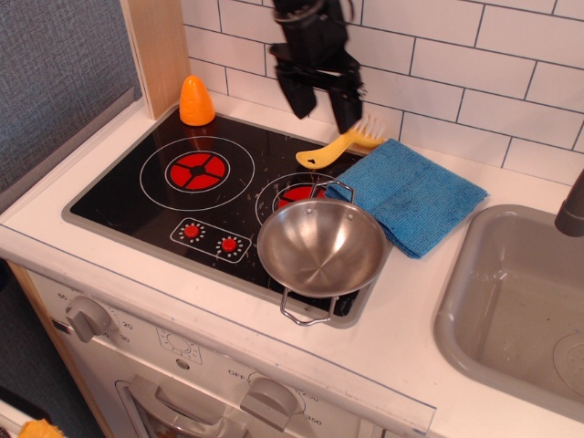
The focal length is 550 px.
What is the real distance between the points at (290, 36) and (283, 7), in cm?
2.7
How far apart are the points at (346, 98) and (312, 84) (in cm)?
4.3
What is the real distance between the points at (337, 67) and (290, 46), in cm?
4.6
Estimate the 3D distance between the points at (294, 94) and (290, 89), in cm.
0.7
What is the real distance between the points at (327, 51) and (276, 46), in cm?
5.9
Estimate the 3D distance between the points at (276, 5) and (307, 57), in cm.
4.9
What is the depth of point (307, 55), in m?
0.451
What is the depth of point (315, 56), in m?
0.452
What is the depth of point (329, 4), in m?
0.442
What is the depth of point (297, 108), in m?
0.518
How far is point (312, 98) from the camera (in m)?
0.527
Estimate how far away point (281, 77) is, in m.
0.494
